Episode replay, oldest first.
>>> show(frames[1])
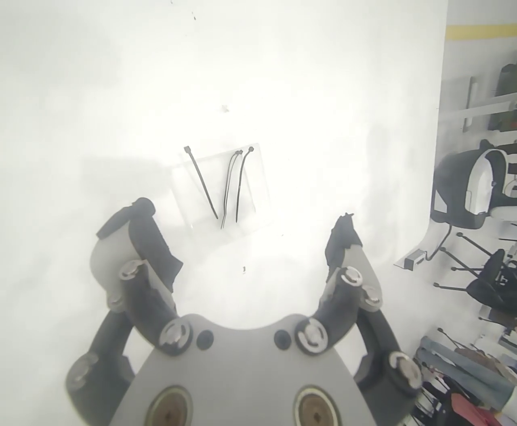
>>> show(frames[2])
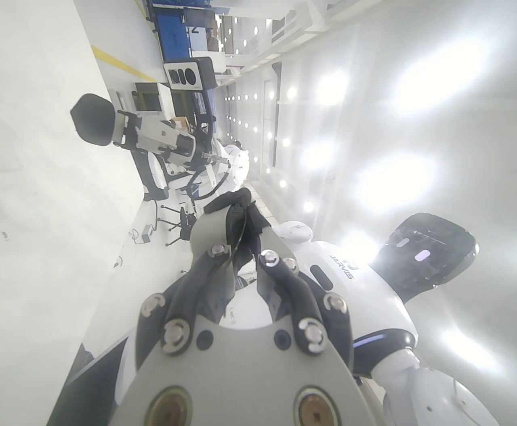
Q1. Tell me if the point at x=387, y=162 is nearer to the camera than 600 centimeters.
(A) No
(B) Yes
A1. (B)

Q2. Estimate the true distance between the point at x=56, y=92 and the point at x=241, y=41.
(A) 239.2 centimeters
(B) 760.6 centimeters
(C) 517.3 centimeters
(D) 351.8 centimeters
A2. (B)

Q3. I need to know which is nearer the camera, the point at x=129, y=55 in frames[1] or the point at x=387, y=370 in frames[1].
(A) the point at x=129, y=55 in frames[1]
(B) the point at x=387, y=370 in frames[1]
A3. (B)

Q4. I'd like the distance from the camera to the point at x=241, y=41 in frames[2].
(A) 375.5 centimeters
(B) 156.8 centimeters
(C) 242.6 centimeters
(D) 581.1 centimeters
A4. (D)

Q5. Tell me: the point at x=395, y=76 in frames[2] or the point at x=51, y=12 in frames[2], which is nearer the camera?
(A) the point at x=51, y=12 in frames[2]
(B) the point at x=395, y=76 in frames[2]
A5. (A)

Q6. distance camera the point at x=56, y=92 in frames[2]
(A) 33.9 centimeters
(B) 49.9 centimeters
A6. (A)

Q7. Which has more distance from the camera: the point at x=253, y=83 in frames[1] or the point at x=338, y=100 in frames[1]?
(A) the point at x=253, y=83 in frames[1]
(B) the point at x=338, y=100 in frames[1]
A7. (B)

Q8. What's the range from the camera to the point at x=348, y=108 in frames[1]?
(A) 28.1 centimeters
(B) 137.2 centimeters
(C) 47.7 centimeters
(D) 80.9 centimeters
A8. (A)

